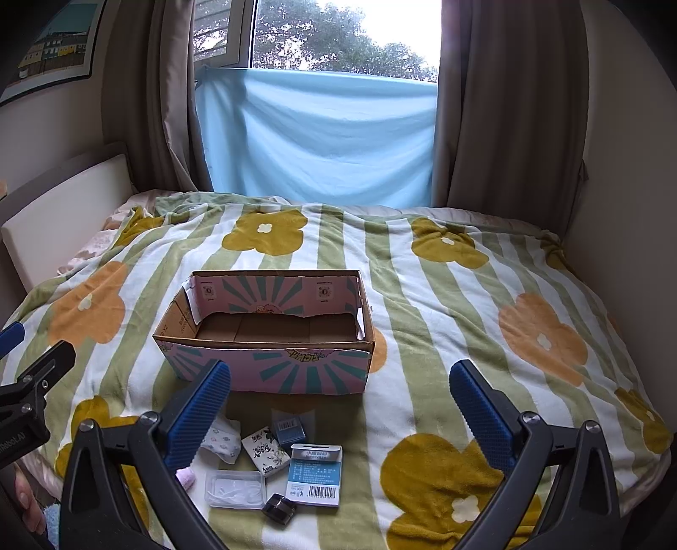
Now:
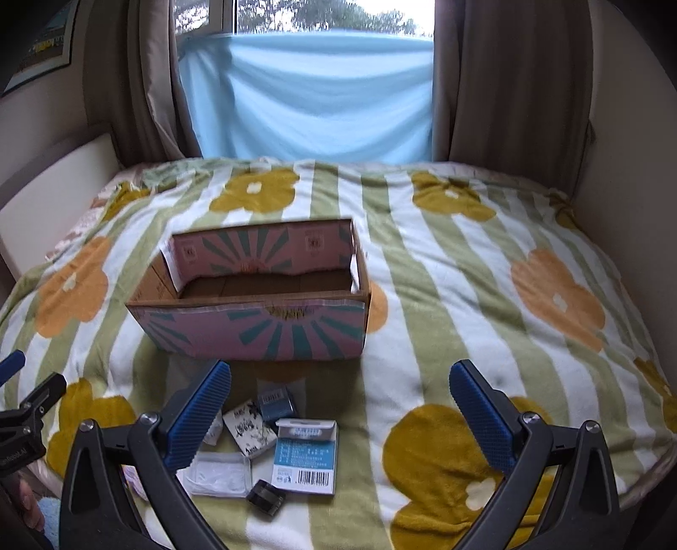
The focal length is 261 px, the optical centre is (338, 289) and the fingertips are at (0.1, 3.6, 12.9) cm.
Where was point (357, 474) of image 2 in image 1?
[358, 490]
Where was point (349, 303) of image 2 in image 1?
[357, 349]
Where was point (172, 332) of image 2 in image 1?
[196, 365]
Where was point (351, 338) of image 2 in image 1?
[356, 378]
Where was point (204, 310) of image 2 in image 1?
[230, 348]
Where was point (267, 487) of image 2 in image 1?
[282, 499]
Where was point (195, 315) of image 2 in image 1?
[223, 354]
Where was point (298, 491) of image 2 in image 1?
[308, 503]
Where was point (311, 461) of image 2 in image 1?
[320, 478]
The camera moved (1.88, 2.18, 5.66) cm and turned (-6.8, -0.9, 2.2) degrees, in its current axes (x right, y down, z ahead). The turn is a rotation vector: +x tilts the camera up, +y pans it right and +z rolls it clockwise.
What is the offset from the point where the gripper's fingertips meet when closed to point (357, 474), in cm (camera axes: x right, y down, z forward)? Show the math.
Same point in image 1: (358, 490)
Lens distortion: too large to triangulate
Depth ~ 22.7 cm
Right of the camera ~ 2.0 cm
Down from the camera ~ 19.7 cm
Offset = (right, down, depth) - fingertips = (2.0, 19.7, 22.7) - (0.1, 3.6, 12.9) = (1.9, 16.1, 9.8) cm
Would the fingertips close on that exact spot? no
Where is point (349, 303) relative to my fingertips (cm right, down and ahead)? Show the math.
Same point in image 1: (357, 349)
Lens distortion: too large to triangulate
Depth ~ 26.2 cm
Right of the camera = (x - centre x) * depth / focal length = (349 - 338) * 26.2 / 261 = 1.1 cm
Down from the camera = (y - centre y) * depth / focal length = (303 - 289) * 26.2 / 261 = 1.4 cm
Offset = (right, down, depth) - fingertips = (1.1, 1.4, 26.2) - (0.1, 3.6, 12.9) = (1.0, -2.2, 13.3) cm
Would the fingertips close on that exact spot? no
